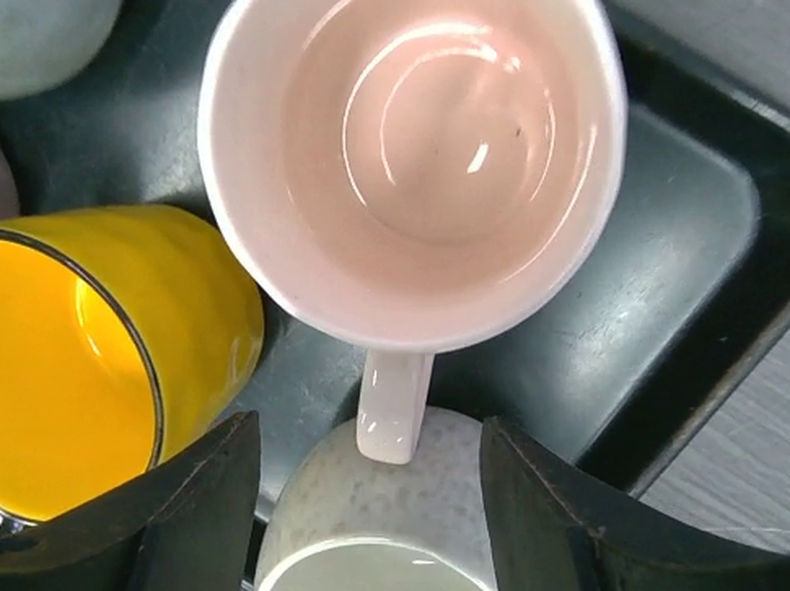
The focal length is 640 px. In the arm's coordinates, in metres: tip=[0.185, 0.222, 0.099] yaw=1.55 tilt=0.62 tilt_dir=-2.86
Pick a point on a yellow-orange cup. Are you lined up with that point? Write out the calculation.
Yellow-orange cup: pixel (65, 347)
Going straight down, the gripper lands at: (377, 409)
Offset right in the image: about -0.127 m
Offset up in the image: about -0.006 m, after correcting for the viewing angle (in raw pixels, the point is above the landing spot)
Image right, in the arm's axes = (cos(yaw), sin(yaw)) = (cos(1.55), sin(1.55)) = (0.021, 1.000)
Image up, in the arm's axes = (-sin(yaw), cos(yaw)) = (-1.000, 0.021)
Move = offset right * image right + offset up * image up = -0.127 * (0.021, 1.000) + (-0.006) * (-1.000, 0.021) = (0.003, -0.127) m
New position = tip + move = (0.185, 0.222) + (0.003, -0.127) = (0.188, 0.095) m
Length of the move = sqrt(0.003^2 + (-0.127)^2) = 0.127 m
Lined up (within 0.02 m)? 0.127 >= 0.02, so no
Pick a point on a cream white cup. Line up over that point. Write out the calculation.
Cream white cup: pixel (279, 10)
Going straight down, the gripper lands at: (377, 409)
Offset right in the image: about -0.018 m
Offset up in the image: about 0.089 m
Image right, in the arm's axes = (cos(yaw), sin(yaw)) = (cos(1.55), sin(1.55)) = (0.021, 1.000)
Image up, in the arm's axes = (-sin(yaw), cos(yaw)) = (-1.000, 0.021)
Move = offset right * image right + offset up * image up = -0.018 * (0.021, 1.000) + 0.089 * (-1.000, 0.021) = (-0.089, -0.016) m
New position = tip + move = (0.185, 0.222) + (-0.089, -0.016) = (0.096, 0.206) m
Length of the move = sqrt((-0.089)^2 + (-0.016)^2) = 0.090 m
Already lined up (within 0.02 m)? 0.090 >= 0.02, so no
